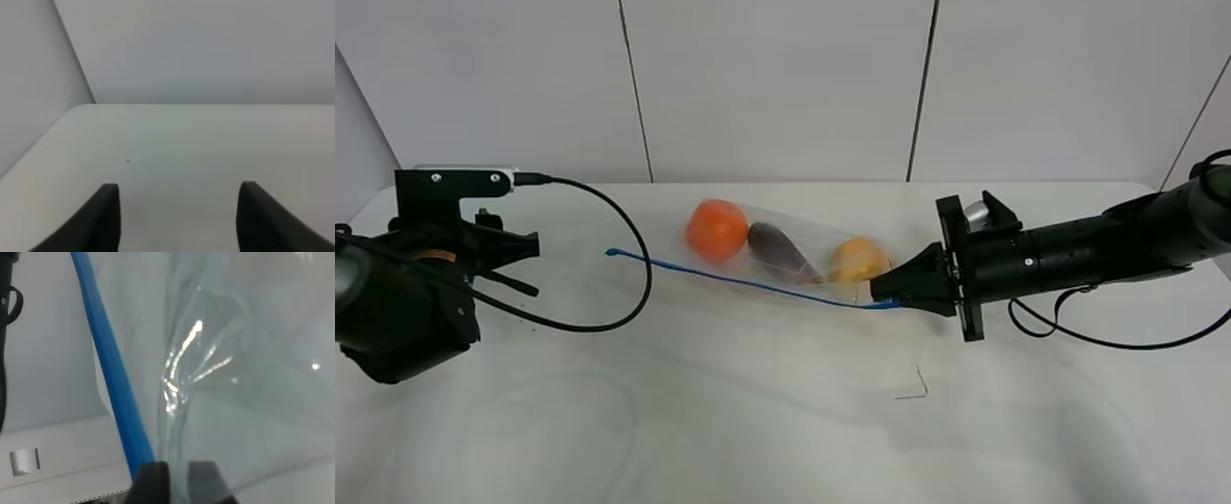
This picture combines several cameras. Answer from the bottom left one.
The z-distance from the camera to the surface at (32, 433) is 58 cm.
Depth-wise, the surface at (7, 457) exceeds the surface at (40, 271) by 9 cm.
In this image, the depth of the surface at (55, 326) is roughly 53 cm.
In the real scene, the surface at (48, 444) and the surface at (7, 457) are separated by 5 cm, point to point.
The camera is separated from the surface at (44, 370) by 55 cm.
